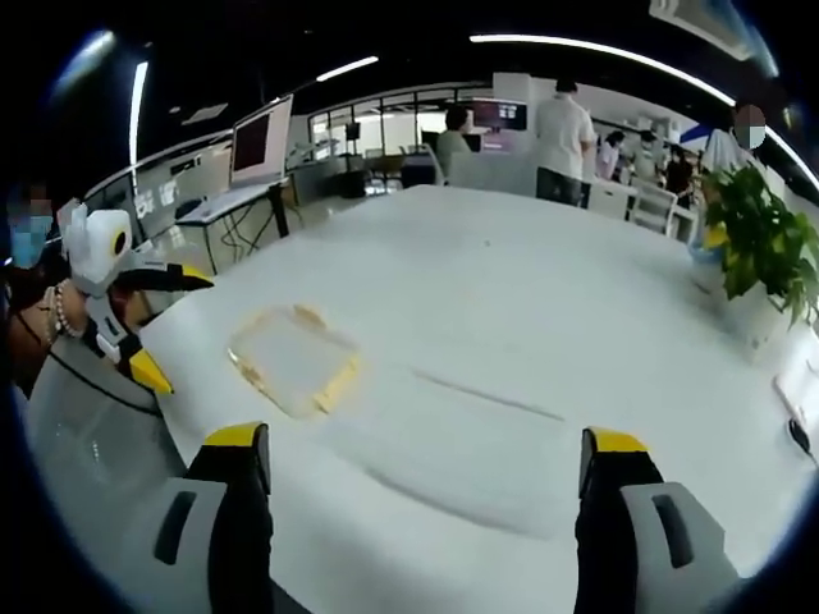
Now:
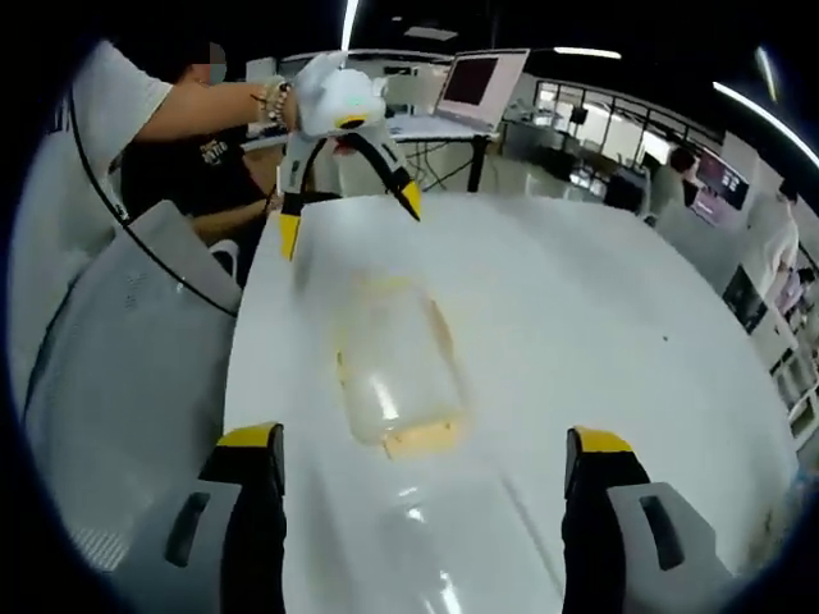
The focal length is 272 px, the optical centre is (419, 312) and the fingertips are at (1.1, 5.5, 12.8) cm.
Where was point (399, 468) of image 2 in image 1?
[338, 416]
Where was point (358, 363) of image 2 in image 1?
[266, 373]
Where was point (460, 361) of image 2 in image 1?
[337, 332]
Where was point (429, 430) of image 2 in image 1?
[341, 376]
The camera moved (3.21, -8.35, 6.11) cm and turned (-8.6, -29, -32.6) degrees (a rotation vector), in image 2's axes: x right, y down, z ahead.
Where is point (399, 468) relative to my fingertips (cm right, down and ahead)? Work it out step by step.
In image 1: (338, 416)
Lens distortion: too large to triangulate
Depth by eye ≈ 18.5 cm
Right of the camera ≈ -1.5 cm
Down from the camera ≈ 12.1 cm
From the fingertips = (right, down, depth) - fingertips = (-1.5, 12.1, 18.5) - (1.1, 5.5, 12.8) = (-2.6, 6.6, 5.7) cm
Between the fingers? no
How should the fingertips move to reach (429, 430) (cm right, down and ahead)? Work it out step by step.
In image 1: (341, 376)
Lens distortion: small
Corrected for the turn = (341, 376) rotated by (8.6, 29, 32.6) degrees = (465, 322)
Shift in y = 322 - 430 = -108 px
Pixels from centre = 322 - 312 = 10 px
Depth = (focal length × move down - pixels from centre × move ahead) / shift = (272 × (-8.35) - 10 × 6.11) / (-108) = (-2271.2 - 61.1) / (-108) = -2332.3 / (-108) = 21.6 cm
Right of the camera ≈ 0.9 cm
Down from the camera ≈ 10.0 cm
From the fingertips = (right, down, depth) - fingertips = (0.9, 10.0, 21.6) - (1.1, 5.5, 12.8) = (-0.2, 4.5, 8.8) cm
Between the fingers? no
